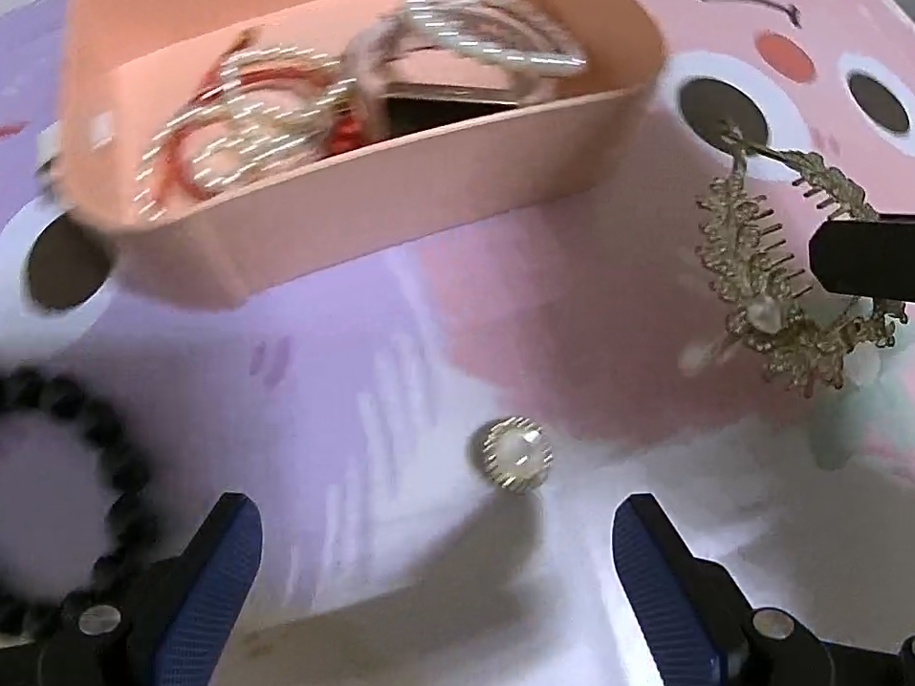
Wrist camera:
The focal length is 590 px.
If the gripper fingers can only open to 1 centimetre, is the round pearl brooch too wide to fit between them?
Yes

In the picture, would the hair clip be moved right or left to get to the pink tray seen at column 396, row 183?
Left

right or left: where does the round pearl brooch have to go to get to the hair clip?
Right

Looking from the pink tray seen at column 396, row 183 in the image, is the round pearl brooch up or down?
Down

